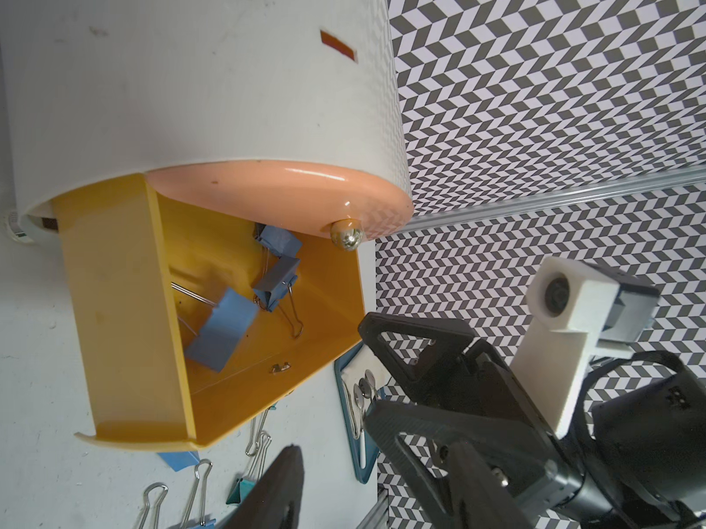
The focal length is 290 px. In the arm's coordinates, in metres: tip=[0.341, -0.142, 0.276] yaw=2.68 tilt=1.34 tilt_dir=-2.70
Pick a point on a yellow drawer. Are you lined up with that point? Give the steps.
Yellow drawer: pixel (124, 320)
Spot straight below the gripper: (106, 440)
Offset right in the picture ≈ -0.015 m, ignoring height (the point only appears right of the landing spot because of the viewpoint)
Offset up in the picture ≈ 0.047 m
Picture right, in the arm's axes = (cos(yaw), sin(yaw)) = (cos(2.68), sin(2.68)) = (-0.895, 0.445)
Picture up, in the arm's axes = (-sin(yaw), cos(yaw)) = (-0.445, -0.895)
Move = offset right * picture right + offset up * picture up = -0.015 * (-0.895, 0.445) + 0.047 * (-0.445, -0.895) = (-0.007, -0.049) m
Goal = tip + move = (0.341, -0.142) + (-0.007, -0.049) = (0.334, -0.191) m
Distance to move = sqrt((-0.007)^2 + (-0.049)^2) = 0.049 m
Lined up (within 0.02 m)? 0.049 >= 0.02, so no
